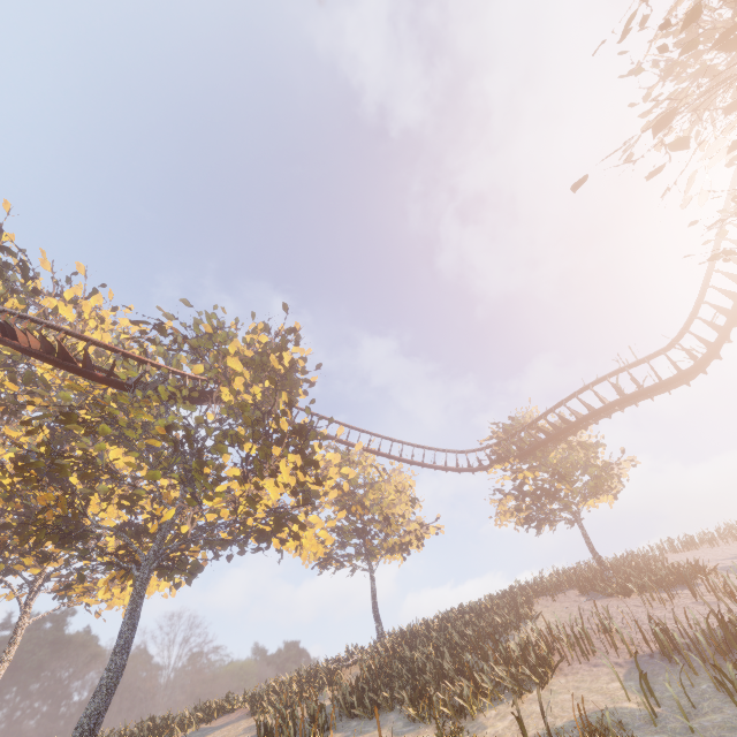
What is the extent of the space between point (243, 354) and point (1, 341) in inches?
392

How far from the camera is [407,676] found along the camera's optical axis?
52.5 feet

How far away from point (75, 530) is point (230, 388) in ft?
46.2

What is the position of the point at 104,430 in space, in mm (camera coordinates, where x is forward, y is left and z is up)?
(13898, 9968, -2324)

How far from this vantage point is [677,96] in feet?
29.5

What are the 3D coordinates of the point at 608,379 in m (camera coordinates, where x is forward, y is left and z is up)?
(18.73, -12.21, -0.56)

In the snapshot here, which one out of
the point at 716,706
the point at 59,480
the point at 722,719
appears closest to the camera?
the point at 722,719

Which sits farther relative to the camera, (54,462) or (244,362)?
(244,362)

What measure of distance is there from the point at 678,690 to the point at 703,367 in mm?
14031

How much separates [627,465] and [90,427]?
28.6 m

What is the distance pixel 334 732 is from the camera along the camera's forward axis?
13.0 metres

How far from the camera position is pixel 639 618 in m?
14.9

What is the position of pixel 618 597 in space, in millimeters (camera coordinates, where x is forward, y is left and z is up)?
(18969, -12893, -11767)

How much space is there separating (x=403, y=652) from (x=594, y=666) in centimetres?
1337

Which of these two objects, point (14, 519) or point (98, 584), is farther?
point (98, 584)

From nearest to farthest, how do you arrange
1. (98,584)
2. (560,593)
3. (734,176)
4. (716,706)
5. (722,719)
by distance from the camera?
(722,719) → (716,706) → (734,176) → (560,593) → (98,584)

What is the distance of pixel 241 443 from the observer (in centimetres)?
1647

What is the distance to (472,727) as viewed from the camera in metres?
10.1

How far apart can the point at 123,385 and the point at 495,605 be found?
25980 millimetres

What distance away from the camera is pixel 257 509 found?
16.1 m

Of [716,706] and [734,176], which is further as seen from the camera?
[734,176]

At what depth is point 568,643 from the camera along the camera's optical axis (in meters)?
14.1

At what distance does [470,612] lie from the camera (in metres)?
23.8
